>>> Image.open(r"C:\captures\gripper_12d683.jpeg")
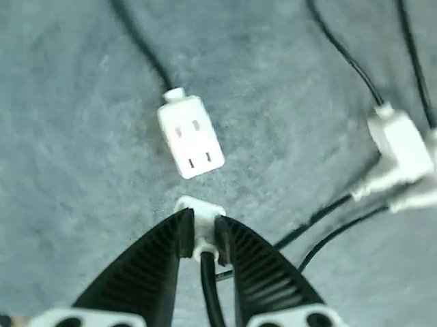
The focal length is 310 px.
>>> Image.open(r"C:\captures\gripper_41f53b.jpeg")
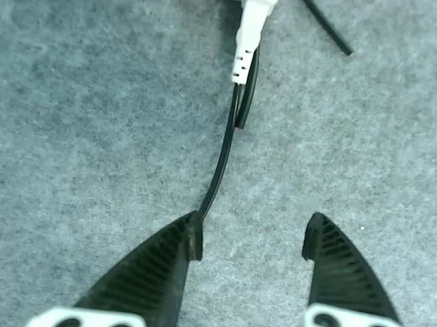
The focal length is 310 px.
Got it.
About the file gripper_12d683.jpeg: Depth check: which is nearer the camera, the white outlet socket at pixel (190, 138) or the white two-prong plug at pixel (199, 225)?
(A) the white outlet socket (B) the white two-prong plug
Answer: B
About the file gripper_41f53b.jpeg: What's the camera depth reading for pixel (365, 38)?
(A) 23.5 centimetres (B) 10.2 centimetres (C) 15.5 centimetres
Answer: C
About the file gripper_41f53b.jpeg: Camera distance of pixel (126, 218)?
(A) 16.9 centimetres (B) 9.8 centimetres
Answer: A
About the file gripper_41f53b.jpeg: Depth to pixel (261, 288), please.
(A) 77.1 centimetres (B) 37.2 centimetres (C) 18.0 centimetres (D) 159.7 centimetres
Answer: C
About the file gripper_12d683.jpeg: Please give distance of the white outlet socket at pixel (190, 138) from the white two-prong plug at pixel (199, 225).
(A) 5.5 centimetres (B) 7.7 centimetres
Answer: B
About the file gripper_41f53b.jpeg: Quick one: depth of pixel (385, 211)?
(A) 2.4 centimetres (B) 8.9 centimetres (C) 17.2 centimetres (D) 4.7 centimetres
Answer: C
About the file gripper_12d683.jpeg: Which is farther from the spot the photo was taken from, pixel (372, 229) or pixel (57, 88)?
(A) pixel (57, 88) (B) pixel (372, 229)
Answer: B
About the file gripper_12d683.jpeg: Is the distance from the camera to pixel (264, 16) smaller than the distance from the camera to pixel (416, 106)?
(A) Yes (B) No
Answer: A
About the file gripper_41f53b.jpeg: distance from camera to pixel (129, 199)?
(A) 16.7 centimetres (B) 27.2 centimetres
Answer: A
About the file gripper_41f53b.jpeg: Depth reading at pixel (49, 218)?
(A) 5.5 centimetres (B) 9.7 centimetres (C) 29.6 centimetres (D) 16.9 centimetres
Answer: D
